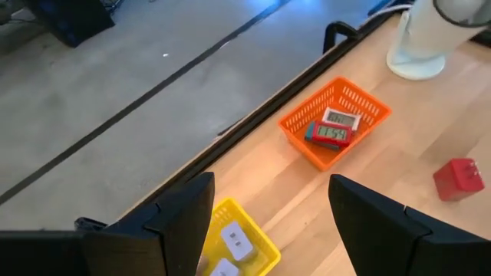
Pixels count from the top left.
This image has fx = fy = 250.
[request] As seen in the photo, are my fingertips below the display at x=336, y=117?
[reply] Yes.
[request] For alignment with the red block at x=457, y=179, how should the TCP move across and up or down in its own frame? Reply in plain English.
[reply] Shift 27.2 cm to the right and 10.6 cm down.
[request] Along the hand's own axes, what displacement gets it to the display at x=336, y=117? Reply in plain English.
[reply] Using the gripper's own axes, the move from the fingertips to the display at x=336, y=117 is 15.1 cm to the right, 6.0 cm down and 34.5 cm forward.
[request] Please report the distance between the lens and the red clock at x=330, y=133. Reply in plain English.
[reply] 42.0 cm or so.
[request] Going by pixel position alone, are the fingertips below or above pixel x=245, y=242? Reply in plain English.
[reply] The fingertips appear above pixel x=245, y=242 in the image.
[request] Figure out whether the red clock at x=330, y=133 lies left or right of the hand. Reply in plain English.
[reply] Right, no doubt.
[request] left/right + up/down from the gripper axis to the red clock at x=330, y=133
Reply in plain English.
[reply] To center the red clock at x=330, y=133 on the tool axis, the gripper moves 12.8 cm to the right and 7.7 cm down.
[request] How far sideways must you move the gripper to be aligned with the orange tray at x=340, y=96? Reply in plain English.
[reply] Around 16.3 cm to the right.
